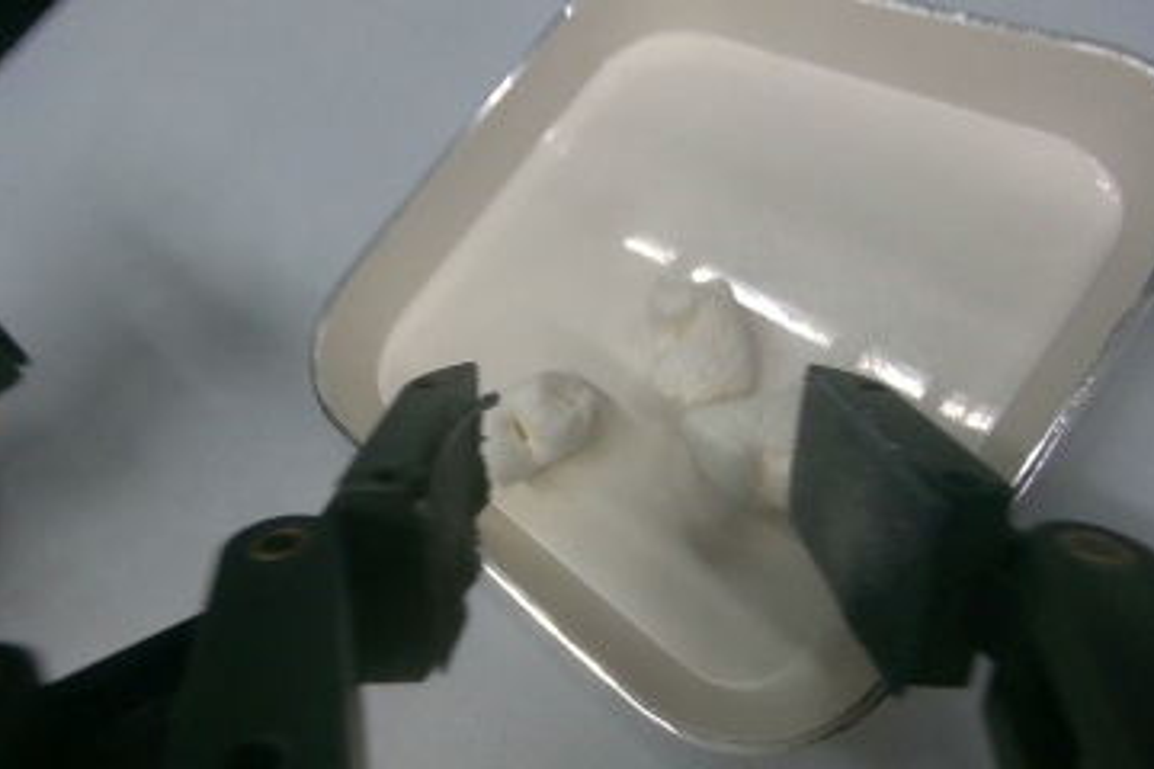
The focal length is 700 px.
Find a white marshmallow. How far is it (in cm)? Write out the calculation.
Location: (540, 421)
Opposite edges: (519, 383), (558, 460)
Size in the image = sqrt((558 - 519)^2 + (460 - 383)^2) = 86 px
Actual size: about 2.0 cm
Depth = focal length * actual size / size in the image = 700 * 2.0 / 86 = 16.3 cm
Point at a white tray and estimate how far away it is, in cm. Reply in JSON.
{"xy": [931, 174], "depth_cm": 15.3}
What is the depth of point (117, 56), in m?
0.318
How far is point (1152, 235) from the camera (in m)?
0.123
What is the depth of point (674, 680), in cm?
12.9
